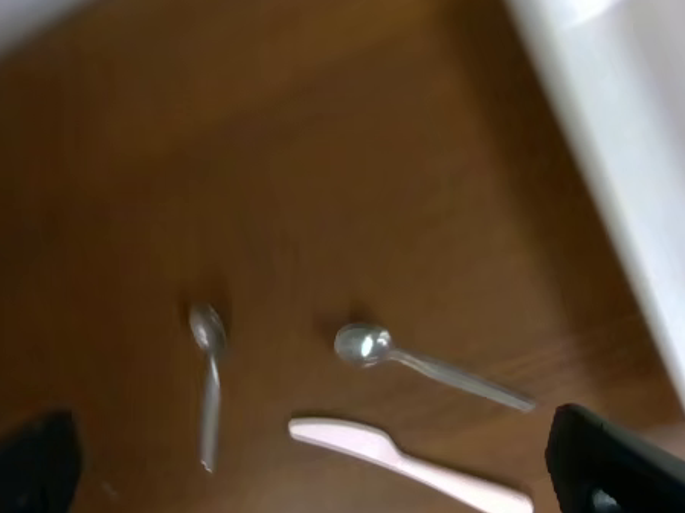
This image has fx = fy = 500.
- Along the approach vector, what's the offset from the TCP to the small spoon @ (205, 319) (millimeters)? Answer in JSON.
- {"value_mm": 248}
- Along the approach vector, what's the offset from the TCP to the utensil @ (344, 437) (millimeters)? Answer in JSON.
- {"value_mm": 197}
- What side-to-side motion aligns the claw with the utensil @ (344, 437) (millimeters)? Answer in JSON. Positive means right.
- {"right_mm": 19}
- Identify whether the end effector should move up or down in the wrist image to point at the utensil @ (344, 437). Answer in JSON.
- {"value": "down"}
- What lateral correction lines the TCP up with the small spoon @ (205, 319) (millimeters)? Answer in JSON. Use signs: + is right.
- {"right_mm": -87}
